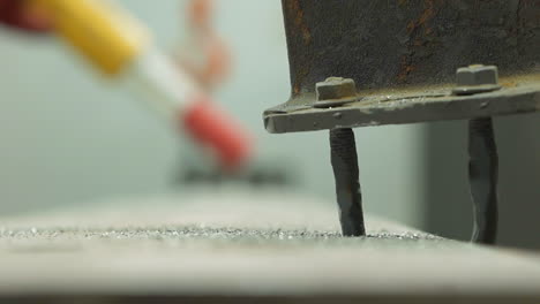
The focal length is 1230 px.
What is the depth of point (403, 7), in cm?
86.4
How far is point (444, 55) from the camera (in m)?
0.851
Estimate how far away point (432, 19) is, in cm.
85.5
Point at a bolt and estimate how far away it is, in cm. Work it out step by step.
Pixel: (477, 80)
Endpoints: (457, 83), (497, 76)
Size in the image = √((497 - 457)² + (83 - 76)²) = 41 px
Actual size ≈ 2.6 cm
Distance = focal length × actual size / size in the image = 1230 × 2.6 / 41 = 78.0 cm
